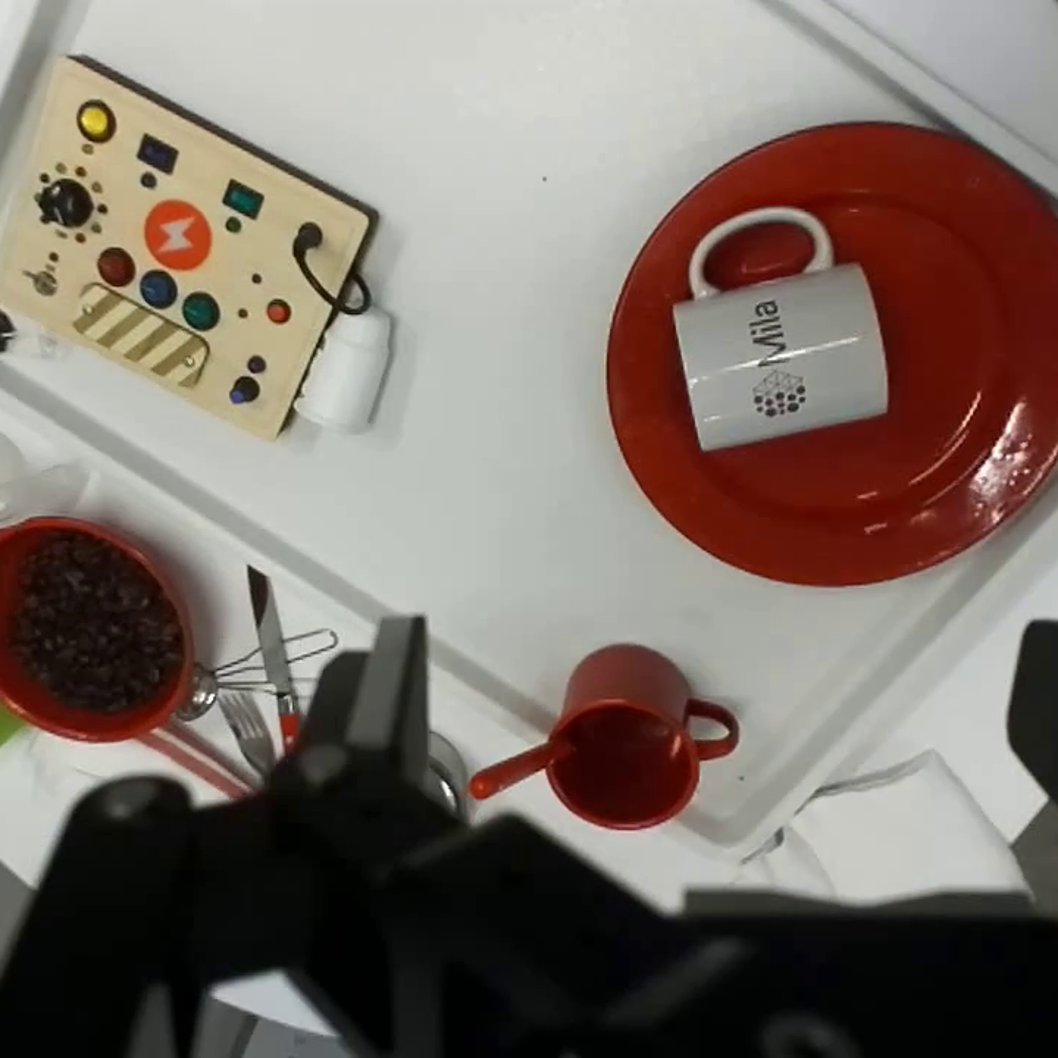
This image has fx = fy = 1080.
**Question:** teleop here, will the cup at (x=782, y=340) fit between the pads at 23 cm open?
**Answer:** Yes.

